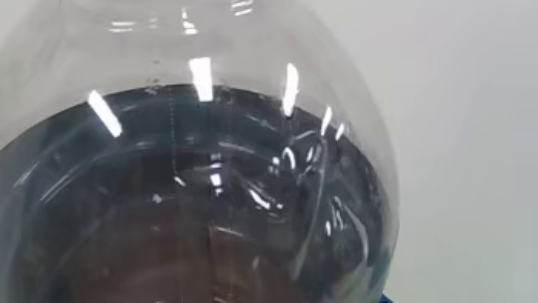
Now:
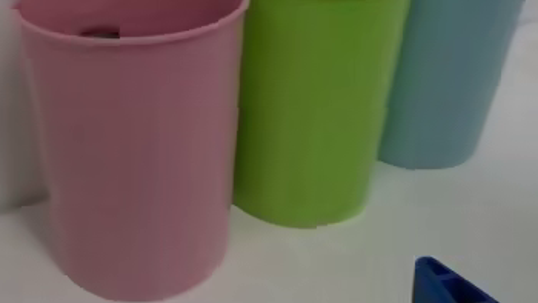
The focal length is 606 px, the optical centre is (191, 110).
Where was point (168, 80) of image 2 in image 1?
out of view
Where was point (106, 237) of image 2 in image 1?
out of view
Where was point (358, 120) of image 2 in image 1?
out of view
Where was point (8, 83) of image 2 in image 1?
out of view
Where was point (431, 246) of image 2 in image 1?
out of view
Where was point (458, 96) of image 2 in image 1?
out of view
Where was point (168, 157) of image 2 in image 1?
out of view
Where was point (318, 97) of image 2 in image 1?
out of view
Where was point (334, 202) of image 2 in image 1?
out of view
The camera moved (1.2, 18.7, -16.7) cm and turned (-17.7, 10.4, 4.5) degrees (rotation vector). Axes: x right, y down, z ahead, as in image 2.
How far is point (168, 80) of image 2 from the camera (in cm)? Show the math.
In image 1: out of view, so can't triangulate
Estimated depth ≈ 37.2 cm
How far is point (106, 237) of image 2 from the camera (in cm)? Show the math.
In image 1: out of view, so can't triangulate
Estimated depth ≈ 43.7 cm
